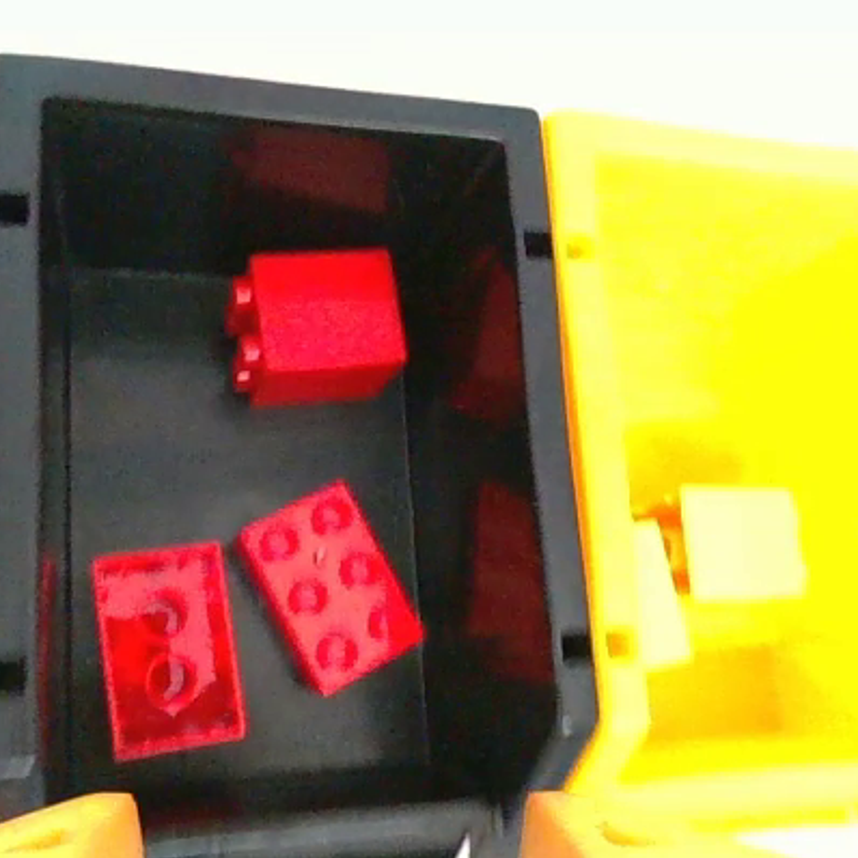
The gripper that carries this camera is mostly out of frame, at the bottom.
Operator: Is the black bin at (143,182) sitting left or right of the fingertips?
Robot: left
Operator: How far is the black bin at (143,182) beyond where the jaws currently end, along the gripper axis? Answer in mm.
Robot: 150
